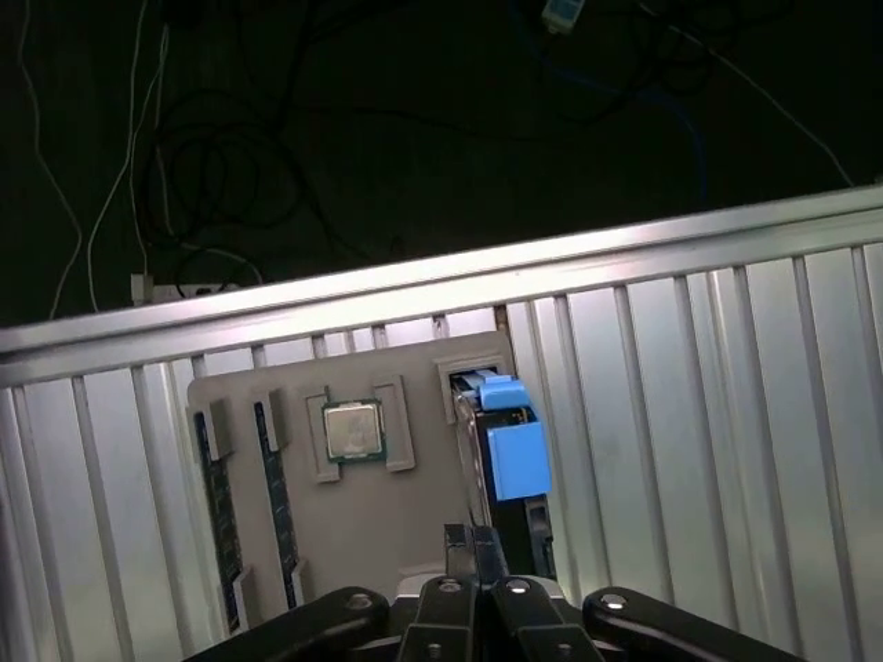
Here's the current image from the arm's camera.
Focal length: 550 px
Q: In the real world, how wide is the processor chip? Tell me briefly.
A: roughly 3.4 cm
